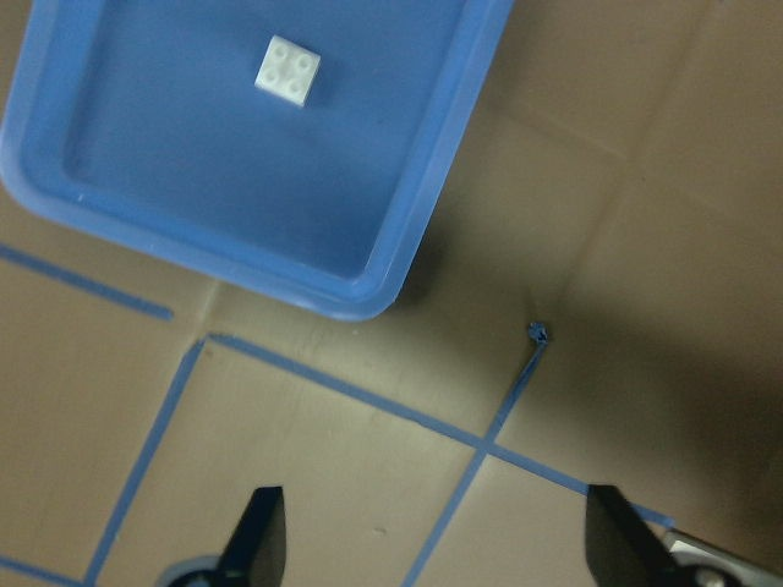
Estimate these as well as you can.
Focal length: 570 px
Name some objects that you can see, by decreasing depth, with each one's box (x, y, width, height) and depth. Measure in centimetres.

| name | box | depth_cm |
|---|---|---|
| blue plastic tray | [0, 0, 513, 319] | 39.6 |
| white lego brick | [254, 35, 67, 71] | 38.9 |

